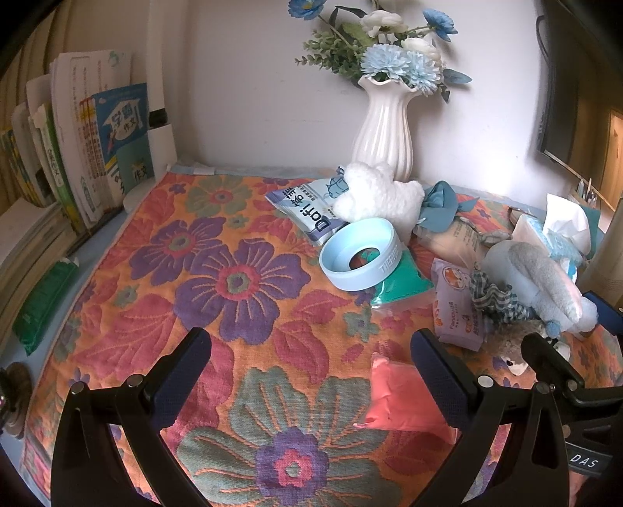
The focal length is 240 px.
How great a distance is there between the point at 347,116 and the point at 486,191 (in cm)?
36.8

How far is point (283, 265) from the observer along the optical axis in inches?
8.38

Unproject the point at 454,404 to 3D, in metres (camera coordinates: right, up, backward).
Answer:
(0.050, -0.049, -0.060)

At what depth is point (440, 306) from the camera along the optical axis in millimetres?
160

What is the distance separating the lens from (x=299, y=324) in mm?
167

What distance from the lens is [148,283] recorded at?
0.608 feet

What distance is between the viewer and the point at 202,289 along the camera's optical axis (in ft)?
0.612

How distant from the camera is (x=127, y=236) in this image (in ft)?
0.751

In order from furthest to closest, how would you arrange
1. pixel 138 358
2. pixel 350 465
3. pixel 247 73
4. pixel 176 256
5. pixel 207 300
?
pixel 247 73
pixel 176 256
pixel 207 300
pixel 138 358
pixel 350 465

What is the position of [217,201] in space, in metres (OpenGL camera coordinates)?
(-0.123, 0.081, -0.301)

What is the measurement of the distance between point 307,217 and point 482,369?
21.0 centimetres

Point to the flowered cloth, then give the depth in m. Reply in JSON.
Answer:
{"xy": [234, 281], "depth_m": 0.196}

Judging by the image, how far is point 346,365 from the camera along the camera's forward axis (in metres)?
0.145

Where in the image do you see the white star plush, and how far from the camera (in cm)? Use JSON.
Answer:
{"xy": [378, 199], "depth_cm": 20.9}

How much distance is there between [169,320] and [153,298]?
3.2 cm

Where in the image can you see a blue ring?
(360, 254)

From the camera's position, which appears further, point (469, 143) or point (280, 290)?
point (469, 143)

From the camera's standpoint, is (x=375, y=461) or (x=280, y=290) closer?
(x=375, y=461)

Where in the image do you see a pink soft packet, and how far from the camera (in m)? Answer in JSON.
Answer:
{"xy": [397, 394], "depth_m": 0.106}

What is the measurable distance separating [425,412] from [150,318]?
0.664ft

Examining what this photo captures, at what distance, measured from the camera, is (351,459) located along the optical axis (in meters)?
0.097
